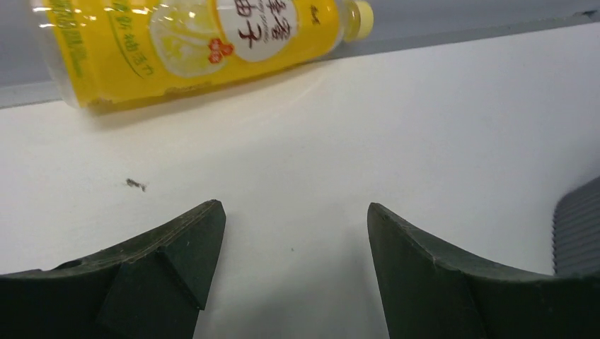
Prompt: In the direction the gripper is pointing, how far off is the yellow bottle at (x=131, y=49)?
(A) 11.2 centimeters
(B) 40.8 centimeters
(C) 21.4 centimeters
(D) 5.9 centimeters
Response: D

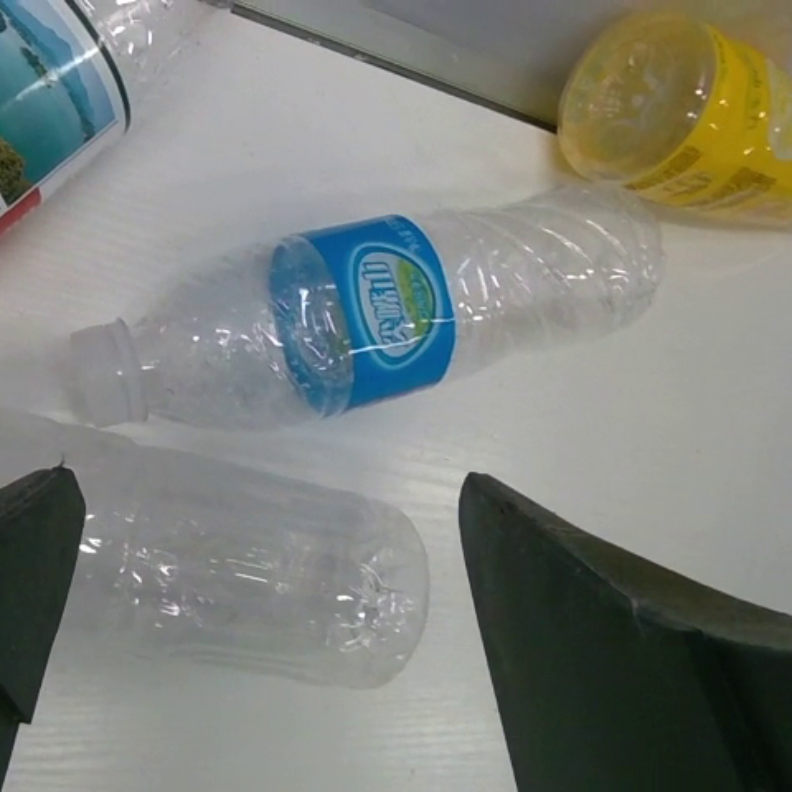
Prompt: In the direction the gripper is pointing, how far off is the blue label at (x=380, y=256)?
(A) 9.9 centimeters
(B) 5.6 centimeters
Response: A

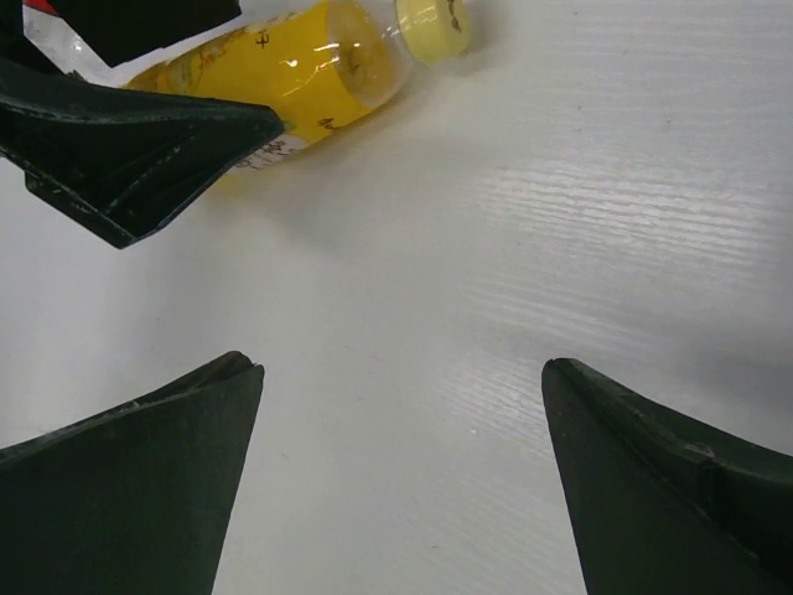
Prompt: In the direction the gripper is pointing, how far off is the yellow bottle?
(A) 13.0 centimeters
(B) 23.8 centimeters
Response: A

